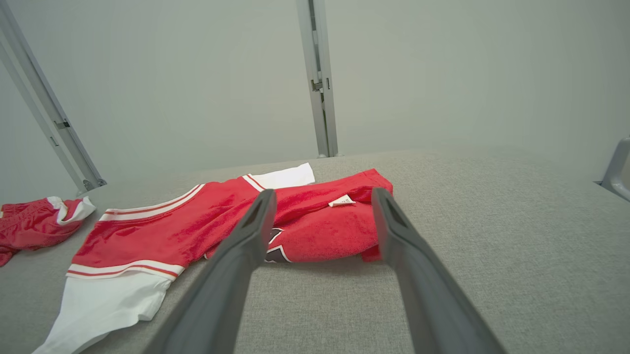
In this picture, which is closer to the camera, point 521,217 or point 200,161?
point 521,217

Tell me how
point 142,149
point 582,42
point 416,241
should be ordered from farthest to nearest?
point 142,149 > point 582,42 > point 416,241

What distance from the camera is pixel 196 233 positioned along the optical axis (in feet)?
1.003

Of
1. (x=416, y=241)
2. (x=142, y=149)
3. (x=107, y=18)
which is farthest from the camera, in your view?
(x=142, y=149)

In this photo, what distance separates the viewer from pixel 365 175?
34.5 cm

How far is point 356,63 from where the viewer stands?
2.467 feet

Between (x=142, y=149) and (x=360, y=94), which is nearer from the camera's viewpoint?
(x=360, y=94)

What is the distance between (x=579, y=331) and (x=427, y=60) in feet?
2.412

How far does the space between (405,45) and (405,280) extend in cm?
80.5

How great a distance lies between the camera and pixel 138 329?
23.6 centimetres

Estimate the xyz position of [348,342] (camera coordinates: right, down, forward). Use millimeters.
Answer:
(29, 141, 204)

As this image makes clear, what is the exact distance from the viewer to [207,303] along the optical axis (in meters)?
0.060

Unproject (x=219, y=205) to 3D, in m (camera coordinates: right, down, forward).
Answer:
(-0.141, 0.043, 0.361)

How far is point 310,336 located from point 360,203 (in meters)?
0.141

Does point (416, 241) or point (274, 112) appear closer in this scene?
point (416, 241)

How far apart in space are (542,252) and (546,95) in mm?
758

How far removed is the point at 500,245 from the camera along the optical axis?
26.2 centimetres

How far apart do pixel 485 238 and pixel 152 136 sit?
1.082 meters

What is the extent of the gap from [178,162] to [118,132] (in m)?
0.255

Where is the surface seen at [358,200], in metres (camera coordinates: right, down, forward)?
(0.054, 0.030, 0.303)

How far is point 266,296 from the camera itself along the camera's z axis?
0.246m

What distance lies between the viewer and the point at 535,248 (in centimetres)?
25.3

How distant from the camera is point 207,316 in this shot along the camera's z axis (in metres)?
0.057
